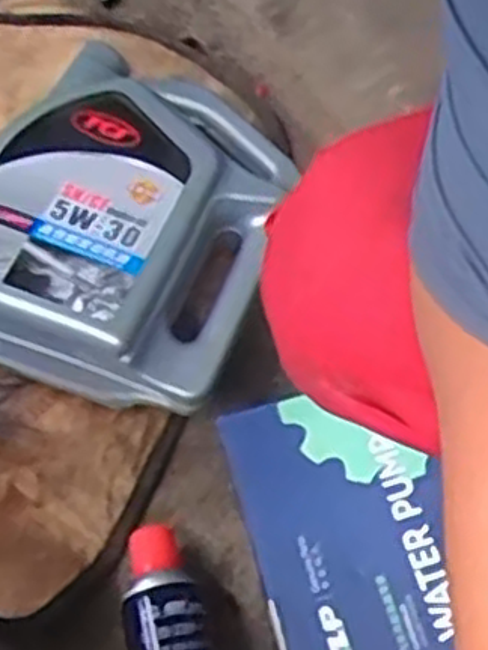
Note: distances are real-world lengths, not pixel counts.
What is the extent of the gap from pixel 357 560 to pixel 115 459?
9.32 inches

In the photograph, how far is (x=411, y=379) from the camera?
380 mm

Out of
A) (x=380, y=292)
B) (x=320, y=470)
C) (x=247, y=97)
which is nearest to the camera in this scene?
(x=380, y=292)

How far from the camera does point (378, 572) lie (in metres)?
0.580

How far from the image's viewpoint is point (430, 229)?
32.3 cm

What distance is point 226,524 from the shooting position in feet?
2.395

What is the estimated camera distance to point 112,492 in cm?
73.5

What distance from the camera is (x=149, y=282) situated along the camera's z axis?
28.11 inches

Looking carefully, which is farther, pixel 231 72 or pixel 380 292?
pixel 231 72

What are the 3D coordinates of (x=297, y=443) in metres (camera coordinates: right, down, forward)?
(0.035, 0.078, 0.632)

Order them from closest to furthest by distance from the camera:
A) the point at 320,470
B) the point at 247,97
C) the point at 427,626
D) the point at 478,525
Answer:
the point at 478,525, the point at 427,626, the point at 320,470, the point at 247,97

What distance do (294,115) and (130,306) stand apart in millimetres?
310

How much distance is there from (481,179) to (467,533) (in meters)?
0.117

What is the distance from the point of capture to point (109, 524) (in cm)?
72.4

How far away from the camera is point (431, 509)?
0.597 metres

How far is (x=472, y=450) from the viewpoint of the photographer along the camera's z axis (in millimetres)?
317

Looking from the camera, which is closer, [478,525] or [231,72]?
[478,525]

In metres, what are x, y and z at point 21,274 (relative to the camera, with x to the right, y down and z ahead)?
(-0.154, -0.034, 0.699)

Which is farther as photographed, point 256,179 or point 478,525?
point 256,179

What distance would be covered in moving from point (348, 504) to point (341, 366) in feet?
0.803

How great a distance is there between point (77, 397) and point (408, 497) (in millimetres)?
293

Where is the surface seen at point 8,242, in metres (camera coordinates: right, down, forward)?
(-0.164, -0.056, 0.704)

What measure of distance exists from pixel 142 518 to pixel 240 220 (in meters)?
0.250
